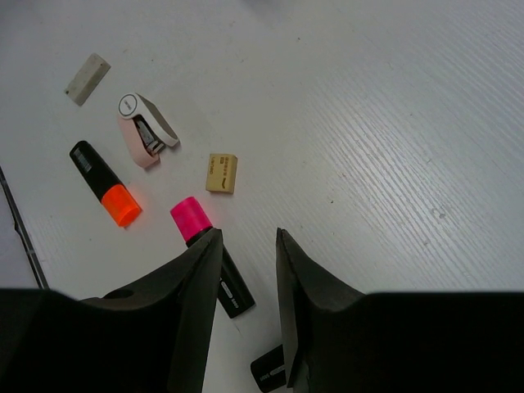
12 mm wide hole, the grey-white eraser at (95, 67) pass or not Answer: Nope
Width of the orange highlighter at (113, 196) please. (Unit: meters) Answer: 0.025 m
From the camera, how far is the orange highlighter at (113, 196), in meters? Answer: 0.297 m
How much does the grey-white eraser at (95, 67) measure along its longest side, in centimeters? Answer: 5.4 cm
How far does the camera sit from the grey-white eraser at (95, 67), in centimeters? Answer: 33.5 cm
